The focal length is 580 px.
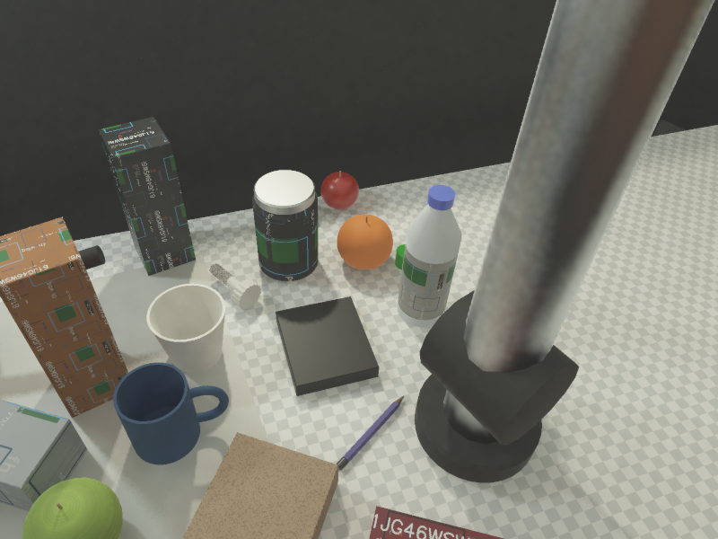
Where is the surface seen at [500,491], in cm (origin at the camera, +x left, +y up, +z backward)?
(-15.0, -23.6, -61.6)

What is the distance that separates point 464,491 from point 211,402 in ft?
0.985

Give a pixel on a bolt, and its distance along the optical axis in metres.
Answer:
(241, 290), 0.751 metres

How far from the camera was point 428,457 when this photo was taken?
63.9cm

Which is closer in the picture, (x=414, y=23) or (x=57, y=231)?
(x=57, y=231)

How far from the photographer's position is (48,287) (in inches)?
20.76

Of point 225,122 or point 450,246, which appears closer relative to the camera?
point 450,246

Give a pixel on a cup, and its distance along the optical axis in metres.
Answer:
[189, 321], 0.725 metres

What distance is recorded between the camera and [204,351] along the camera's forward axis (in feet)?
2.194

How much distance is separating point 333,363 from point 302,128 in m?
0.500

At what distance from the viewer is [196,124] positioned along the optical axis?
3.143 feet

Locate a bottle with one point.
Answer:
(429,260)

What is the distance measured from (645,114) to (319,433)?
46.7 centimetres

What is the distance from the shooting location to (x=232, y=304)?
0.782 metres

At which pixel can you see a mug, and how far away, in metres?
(154, 402), 0.650 metres

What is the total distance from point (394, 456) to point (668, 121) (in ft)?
8.220

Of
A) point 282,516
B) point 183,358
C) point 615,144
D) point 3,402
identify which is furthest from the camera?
point 183,358

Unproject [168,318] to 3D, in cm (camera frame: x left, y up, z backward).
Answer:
(23.0, -5.9, -70.1)

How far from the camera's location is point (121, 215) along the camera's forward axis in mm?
1030

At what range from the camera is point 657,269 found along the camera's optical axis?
86.7 centimetres

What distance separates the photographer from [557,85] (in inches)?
13.69
